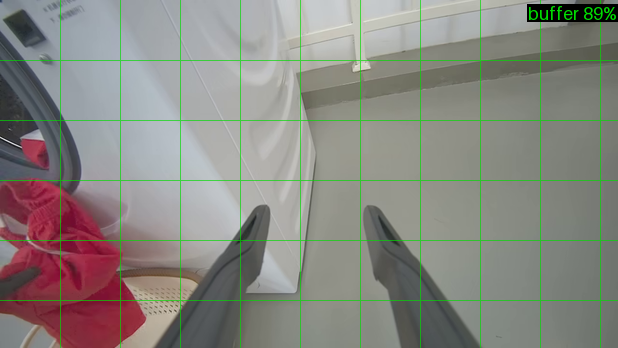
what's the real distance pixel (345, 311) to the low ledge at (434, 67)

~84.7 cm.

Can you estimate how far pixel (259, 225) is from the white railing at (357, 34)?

~96.3 cm.

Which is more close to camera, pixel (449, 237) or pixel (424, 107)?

Pixel (449, 237).

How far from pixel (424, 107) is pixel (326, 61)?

~46.1 cm.

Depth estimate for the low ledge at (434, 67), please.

~83.5 cm.

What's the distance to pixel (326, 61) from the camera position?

~100.7 cm.

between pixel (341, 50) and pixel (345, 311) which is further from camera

Pixel (341, 50).

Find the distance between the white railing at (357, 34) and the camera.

~86.4 cm.

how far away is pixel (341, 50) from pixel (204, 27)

~86.4 cm.

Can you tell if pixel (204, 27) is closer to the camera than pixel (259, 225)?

No.

